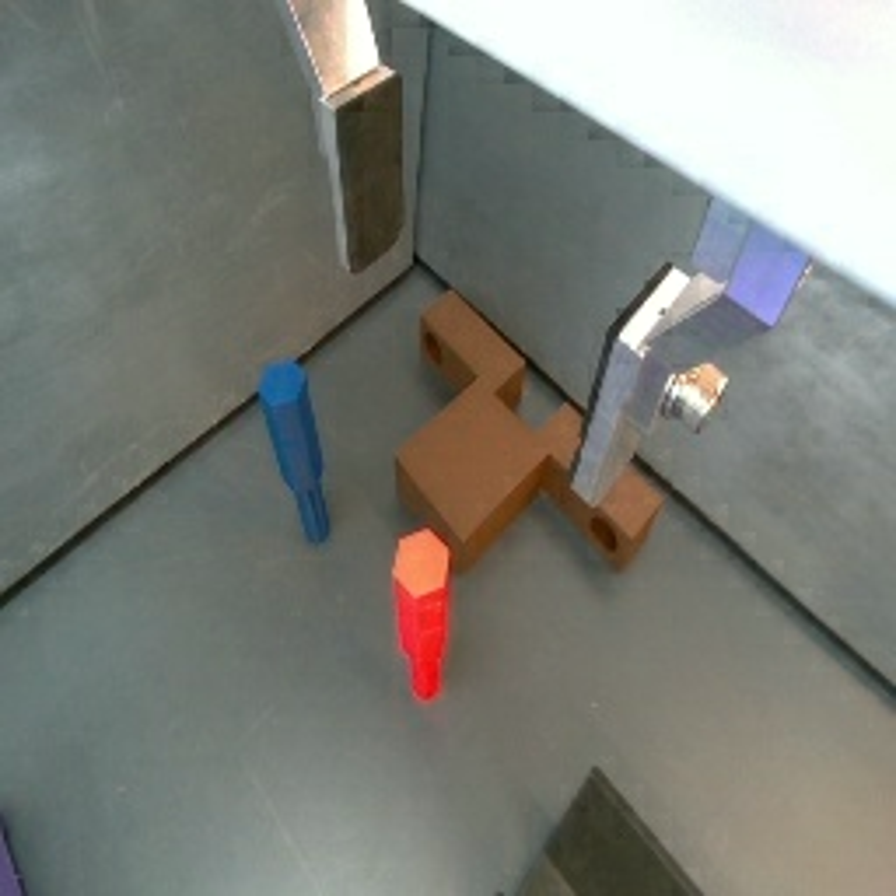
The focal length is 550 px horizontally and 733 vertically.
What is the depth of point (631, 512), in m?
0.306
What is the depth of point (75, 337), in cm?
31.8
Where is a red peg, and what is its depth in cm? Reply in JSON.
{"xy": [421, 558], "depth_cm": 21.2}
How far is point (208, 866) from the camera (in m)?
0.251
